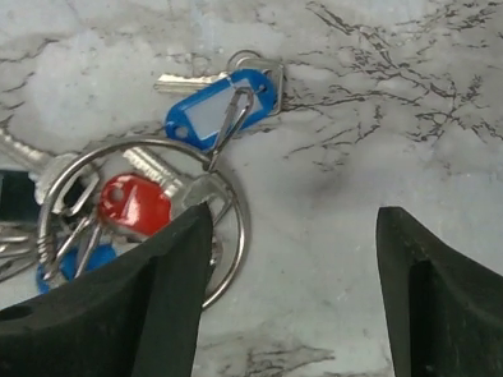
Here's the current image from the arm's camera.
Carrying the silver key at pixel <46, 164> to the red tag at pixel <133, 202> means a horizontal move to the right in the frame.
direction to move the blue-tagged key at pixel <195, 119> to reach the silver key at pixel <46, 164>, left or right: left
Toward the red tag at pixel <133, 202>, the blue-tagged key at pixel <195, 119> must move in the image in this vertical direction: down.
